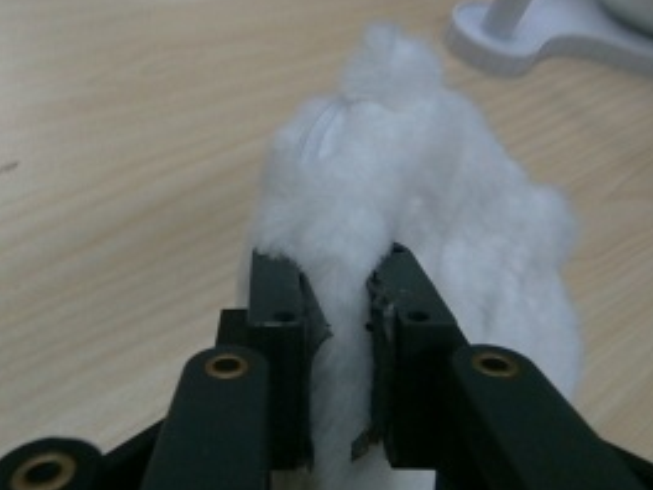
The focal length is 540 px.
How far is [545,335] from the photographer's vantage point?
0.171m

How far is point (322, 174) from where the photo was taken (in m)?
0.119

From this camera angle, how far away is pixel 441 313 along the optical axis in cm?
8.2

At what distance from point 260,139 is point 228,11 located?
0.106 m

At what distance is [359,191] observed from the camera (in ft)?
0.381

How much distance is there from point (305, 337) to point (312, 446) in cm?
1.8

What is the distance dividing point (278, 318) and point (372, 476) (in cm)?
3.1

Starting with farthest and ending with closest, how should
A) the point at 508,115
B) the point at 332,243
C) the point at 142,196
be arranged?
the point at 508,115
the point at 142,196
the point at 332,243

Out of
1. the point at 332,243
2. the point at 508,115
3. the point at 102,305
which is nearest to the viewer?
the point at 332,243

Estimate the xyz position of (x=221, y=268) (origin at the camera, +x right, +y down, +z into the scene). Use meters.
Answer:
(-0.040, 0.009, 0.199)

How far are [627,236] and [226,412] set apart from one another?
26.3cm

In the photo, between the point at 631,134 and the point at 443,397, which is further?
the point at 631,134

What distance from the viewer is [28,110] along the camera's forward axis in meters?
0.220

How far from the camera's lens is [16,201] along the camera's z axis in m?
0.193

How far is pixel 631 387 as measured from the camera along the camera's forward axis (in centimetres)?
21.7

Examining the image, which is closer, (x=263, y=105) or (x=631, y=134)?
(x=263, y=105)

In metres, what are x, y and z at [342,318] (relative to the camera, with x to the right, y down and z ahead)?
(0.003, 0.013, 0.093)

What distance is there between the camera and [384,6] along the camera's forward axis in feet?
1.145

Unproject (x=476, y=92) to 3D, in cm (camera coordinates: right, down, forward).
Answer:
(8.5, -8.7, 31.4)

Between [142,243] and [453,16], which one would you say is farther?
[453,16]

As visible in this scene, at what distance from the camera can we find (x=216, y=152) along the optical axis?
0.769 ft

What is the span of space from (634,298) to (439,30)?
19.8cm

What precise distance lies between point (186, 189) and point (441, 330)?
161 millimetres
